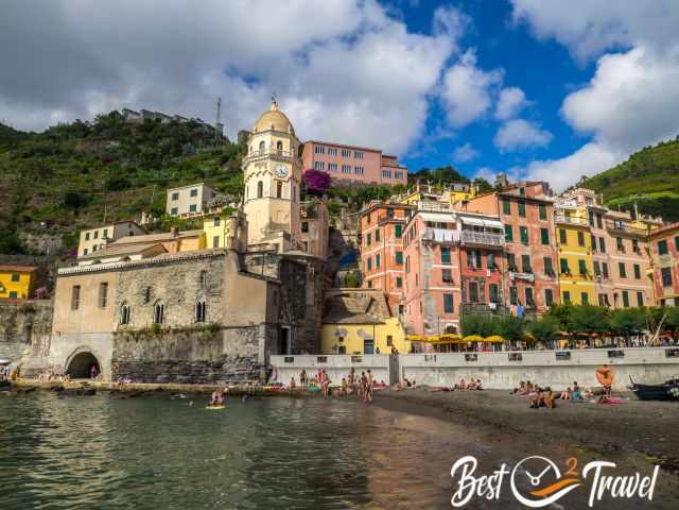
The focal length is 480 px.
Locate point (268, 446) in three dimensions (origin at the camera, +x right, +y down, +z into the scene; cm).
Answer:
(-242, 656, 1655)

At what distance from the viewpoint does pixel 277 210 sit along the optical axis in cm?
4678

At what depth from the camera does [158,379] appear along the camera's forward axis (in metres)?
37.0

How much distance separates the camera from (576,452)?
1339cm

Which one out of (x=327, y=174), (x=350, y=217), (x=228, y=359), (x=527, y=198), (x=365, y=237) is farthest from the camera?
(x=327, y=174)

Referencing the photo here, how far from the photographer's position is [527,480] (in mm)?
11062

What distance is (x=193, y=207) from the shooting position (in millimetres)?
71812

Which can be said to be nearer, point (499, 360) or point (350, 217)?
point (499, 360)

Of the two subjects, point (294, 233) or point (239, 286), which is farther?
point (294, 233)

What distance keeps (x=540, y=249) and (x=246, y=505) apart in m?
36.1

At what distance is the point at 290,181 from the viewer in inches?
1880

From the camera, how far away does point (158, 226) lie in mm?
67625

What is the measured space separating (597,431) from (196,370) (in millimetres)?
27903

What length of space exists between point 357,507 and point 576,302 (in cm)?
3525

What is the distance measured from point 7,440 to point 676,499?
21421mm

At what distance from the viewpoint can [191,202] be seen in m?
72.4

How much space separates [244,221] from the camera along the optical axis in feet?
153

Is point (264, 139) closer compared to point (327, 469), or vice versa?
point (327, 469)

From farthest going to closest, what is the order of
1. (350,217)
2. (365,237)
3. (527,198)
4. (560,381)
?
(350,217)
(365,237)
(527,198)
(560,381)

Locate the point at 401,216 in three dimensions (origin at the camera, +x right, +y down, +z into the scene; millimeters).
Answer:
(6227, -3885, 48500)

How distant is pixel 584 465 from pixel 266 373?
25096 mm

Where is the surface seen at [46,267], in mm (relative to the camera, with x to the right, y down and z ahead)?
(-37134, 1544, 61188)

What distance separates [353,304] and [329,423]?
23119mm
